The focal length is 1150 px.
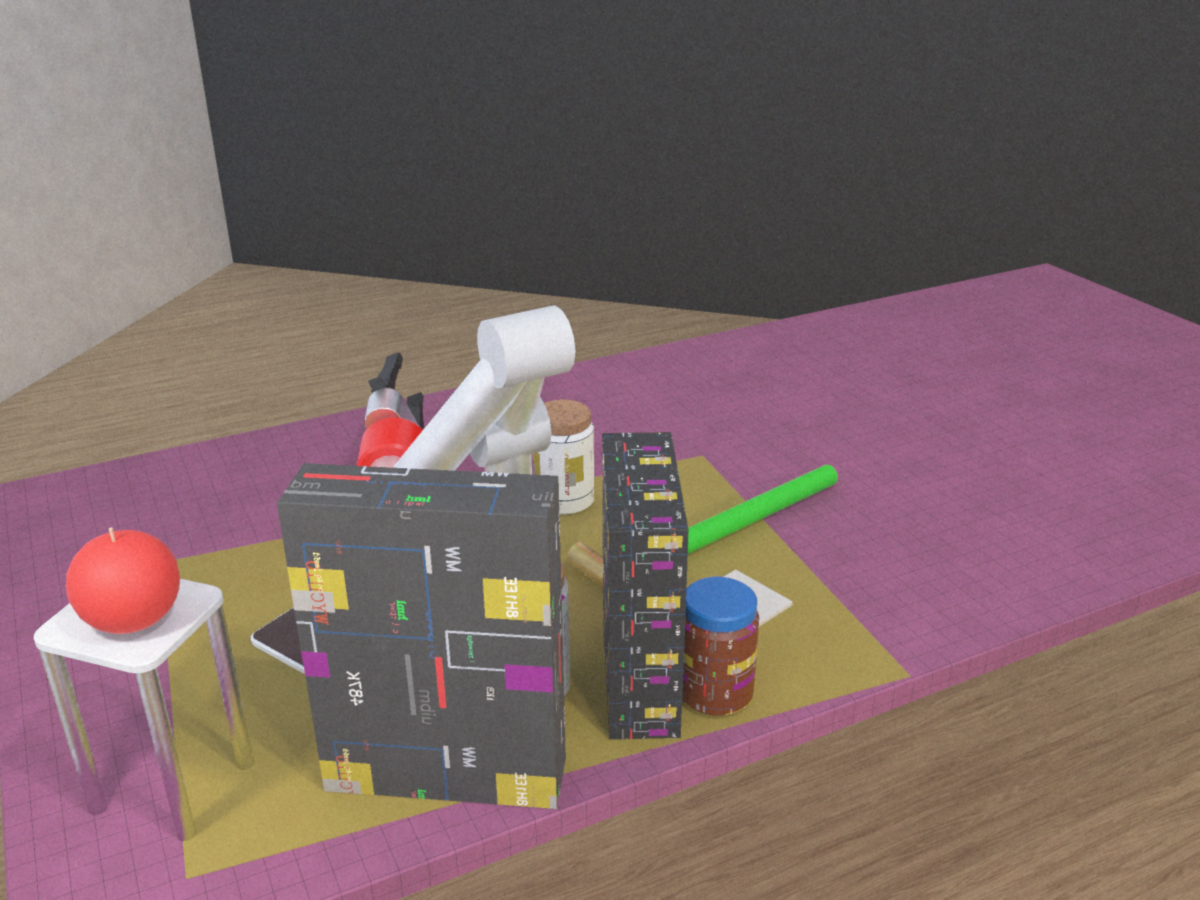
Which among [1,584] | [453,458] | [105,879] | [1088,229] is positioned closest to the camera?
[105,879]

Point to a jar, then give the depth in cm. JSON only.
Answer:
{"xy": [720, 645], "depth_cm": 95.5}

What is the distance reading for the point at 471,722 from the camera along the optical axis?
87.1 cm

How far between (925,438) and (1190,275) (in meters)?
2.647

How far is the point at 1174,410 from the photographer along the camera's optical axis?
4.933 feet

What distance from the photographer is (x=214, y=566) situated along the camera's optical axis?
1.202 m

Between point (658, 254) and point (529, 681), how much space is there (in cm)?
334.3

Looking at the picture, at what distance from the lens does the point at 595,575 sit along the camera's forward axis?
45.51 inches

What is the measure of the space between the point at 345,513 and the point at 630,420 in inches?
28.86

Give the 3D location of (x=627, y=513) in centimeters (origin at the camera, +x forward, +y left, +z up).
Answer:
(89.4, -2.1, -4.9)

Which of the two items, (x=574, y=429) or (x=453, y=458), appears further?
(x=574, y=429)

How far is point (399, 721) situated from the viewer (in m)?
0.878

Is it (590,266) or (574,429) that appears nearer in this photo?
(574,429)

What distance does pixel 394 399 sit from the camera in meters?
1.267

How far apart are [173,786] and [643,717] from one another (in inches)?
14.57

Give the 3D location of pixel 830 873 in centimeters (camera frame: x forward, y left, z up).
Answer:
(193.9, -38.8, -71.3)

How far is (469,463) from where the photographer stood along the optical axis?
4.562 ft

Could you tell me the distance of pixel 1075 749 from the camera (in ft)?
7.191
